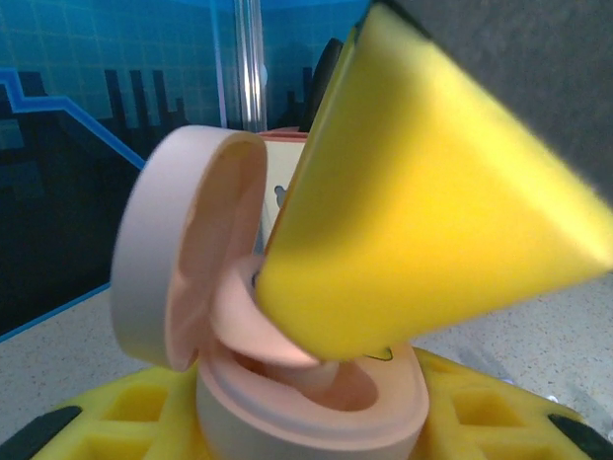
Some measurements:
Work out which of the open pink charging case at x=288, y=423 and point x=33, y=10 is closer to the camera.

the open pink charging case at x=288, y=423

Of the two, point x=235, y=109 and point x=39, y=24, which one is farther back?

point x=235, y=109

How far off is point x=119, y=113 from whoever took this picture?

approximately 0.572 meters

